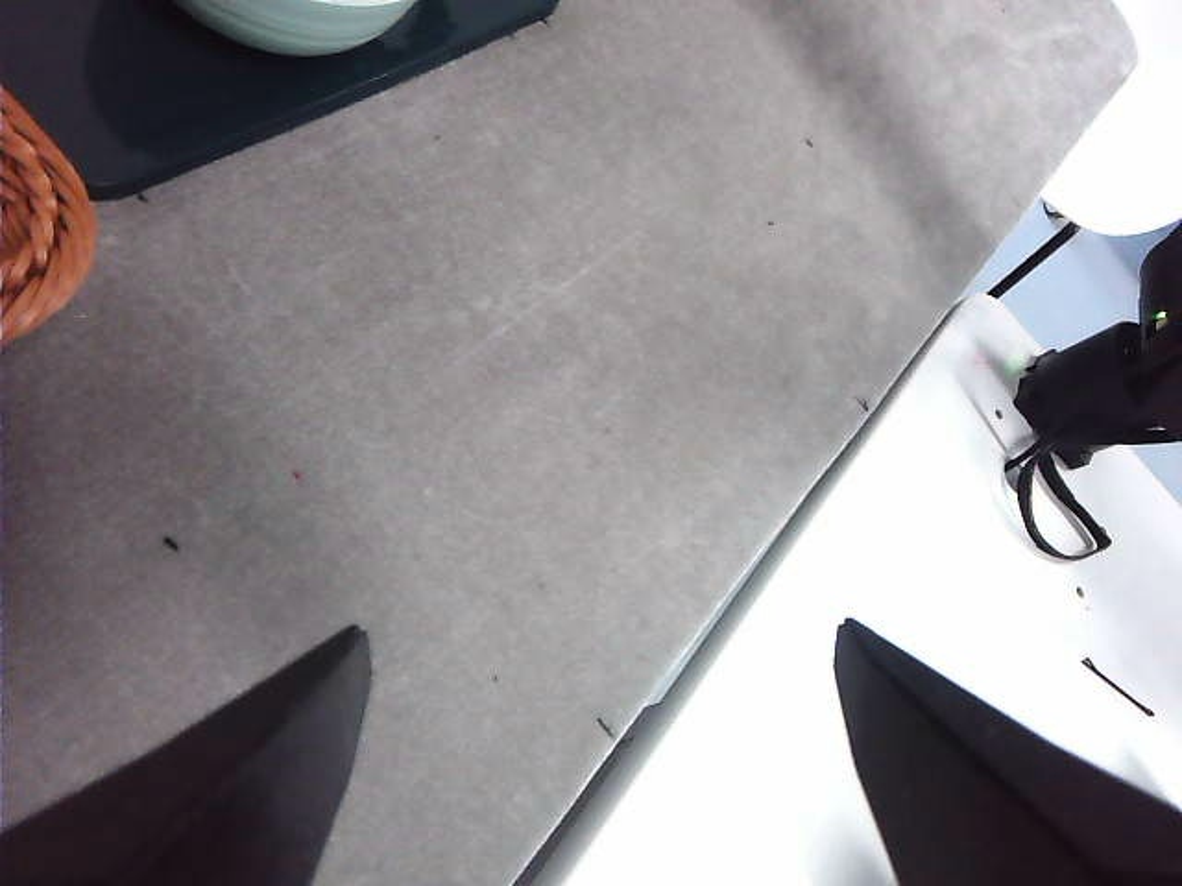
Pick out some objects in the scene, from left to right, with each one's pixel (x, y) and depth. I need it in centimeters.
1. brown wicker basket: [47, 215], 21.3 cm
2. black tray: [139, 95], 29.8 cm

